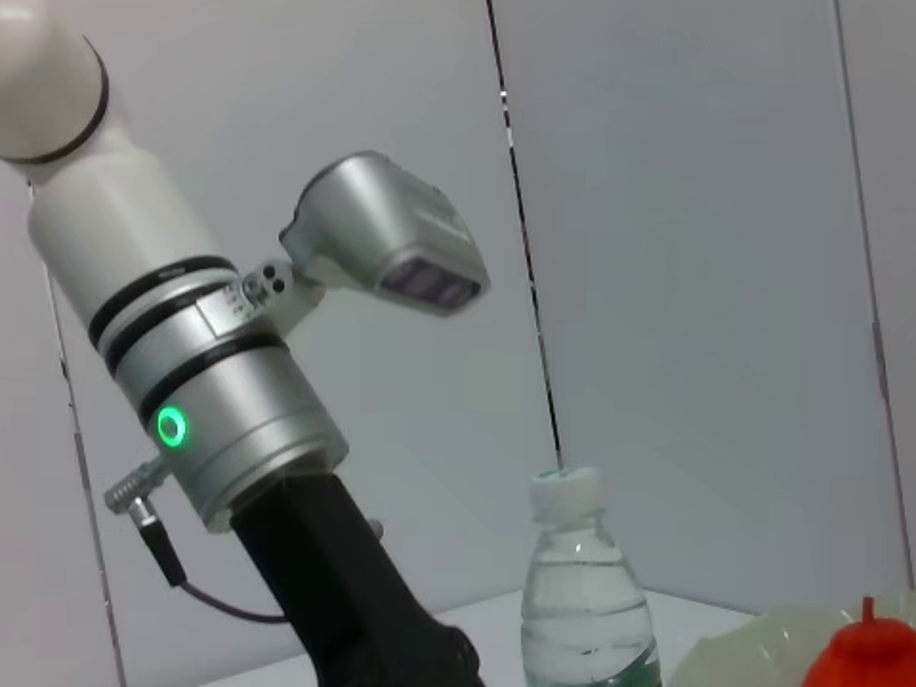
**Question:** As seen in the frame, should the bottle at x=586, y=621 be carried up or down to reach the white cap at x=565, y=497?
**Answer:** Up

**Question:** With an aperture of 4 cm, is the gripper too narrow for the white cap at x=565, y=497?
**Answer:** No

